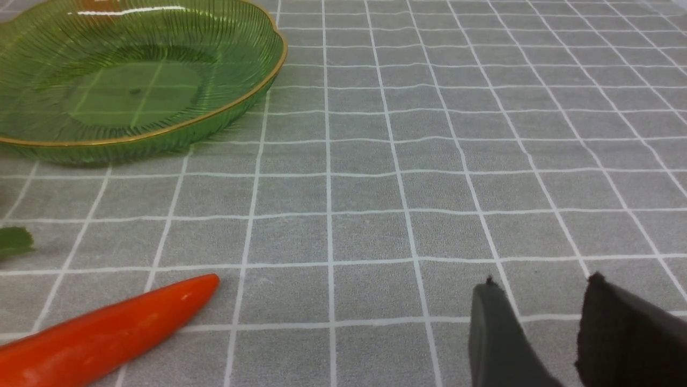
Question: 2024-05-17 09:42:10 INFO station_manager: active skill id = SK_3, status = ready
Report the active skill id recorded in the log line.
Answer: The active skill id is SK_3.

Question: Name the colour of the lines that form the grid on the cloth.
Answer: The grid lines are white.

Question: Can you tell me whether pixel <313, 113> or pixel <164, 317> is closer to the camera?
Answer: pixel <164, 317>

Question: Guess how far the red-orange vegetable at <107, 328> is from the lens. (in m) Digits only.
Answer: 0.211

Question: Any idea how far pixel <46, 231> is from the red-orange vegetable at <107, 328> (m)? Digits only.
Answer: 0.109

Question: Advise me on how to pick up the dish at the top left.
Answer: Grip its rim gently and keep it level.

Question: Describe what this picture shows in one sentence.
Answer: A grey cloth with a white grid pattern holds a green dish with a gold-coloured rim, a long red-orange item that looks like a vegetable and a bit of something green at the left edge, with dark gripper fingers at the bottom right.

